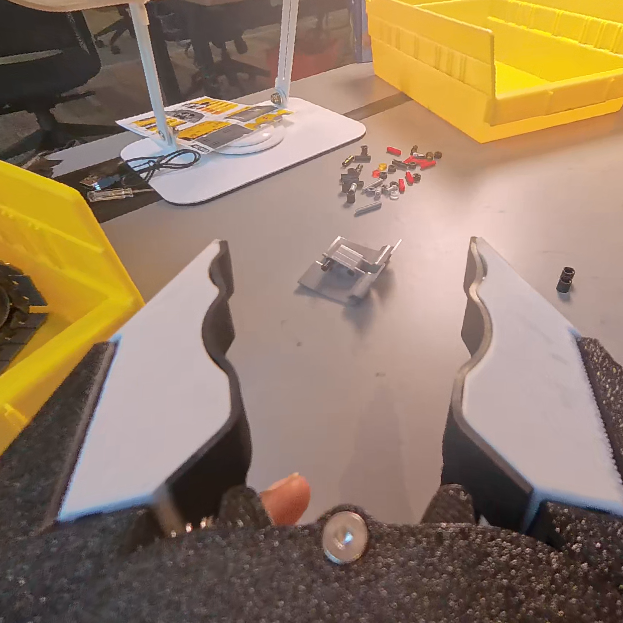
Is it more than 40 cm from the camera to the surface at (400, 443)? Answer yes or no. no
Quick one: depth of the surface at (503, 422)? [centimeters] 7.0 cm
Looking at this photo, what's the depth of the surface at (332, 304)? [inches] 10.1 in
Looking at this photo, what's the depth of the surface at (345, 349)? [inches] 9.2 in
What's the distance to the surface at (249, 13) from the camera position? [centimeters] 166.3 cm
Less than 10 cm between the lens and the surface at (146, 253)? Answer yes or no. no
